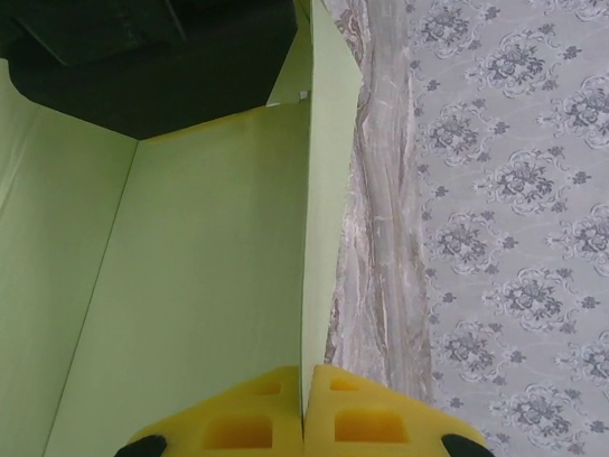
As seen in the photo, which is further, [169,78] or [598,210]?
[598,210]

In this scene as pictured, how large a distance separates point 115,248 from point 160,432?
115 millimetres

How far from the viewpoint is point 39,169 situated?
5.76 inches

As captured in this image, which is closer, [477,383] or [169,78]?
[169,78]

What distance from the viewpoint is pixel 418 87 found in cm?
48.2

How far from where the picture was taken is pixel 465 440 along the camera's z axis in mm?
62

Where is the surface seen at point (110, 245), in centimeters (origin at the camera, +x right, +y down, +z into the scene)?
(-7.5, 0.7, 16.8)

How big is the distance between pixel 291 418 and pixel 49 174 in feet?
0.418

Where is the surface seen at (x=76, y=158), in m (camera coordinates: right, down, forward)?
(-0.083, -0.025, 0.156)

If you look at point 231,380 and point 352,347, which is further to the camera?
point 352,347

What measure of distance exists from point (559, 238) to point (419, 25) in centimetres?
26.7

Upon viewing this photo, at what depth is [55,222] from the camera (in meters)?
0.152

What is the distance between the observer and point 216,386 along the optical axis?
138 millimetres

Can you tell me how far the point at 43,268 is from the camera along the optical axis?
5.89 inches

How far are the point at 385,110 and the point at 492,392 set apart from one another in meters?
0.312

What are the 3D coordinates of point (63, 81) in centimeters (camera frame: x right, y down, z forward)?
(-4.9, -3.0, 8.7)

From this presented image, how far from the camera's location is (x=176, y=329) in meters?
0.149

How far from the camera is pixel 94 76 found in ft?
0.284

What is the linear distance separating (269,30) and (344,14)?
0.295m

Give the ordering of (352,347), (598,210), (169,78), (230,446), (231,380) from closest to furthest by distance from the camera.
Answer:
(230,446)
(169,78)
(231,380)
(352,347)
(598,210)

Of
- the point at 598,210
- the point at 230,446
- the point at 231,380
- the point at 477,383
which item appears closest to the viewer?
the point at 230,446

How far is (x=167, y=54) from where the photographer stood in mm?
84

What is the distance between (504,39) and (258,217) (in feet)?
1.317
